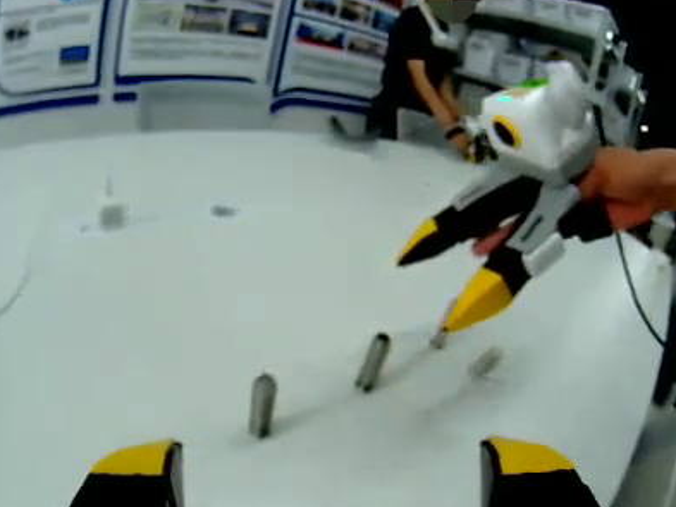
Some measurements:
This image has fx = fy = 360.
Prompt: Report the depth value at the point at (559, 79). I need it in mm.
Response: 181

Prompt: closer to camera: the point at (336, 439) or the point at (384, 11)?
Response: point at (336, 439)

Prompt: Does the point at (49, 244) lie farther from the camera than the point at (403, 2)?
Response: Nope

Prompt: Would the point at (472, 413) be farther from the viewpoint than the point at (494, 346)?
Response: Nope

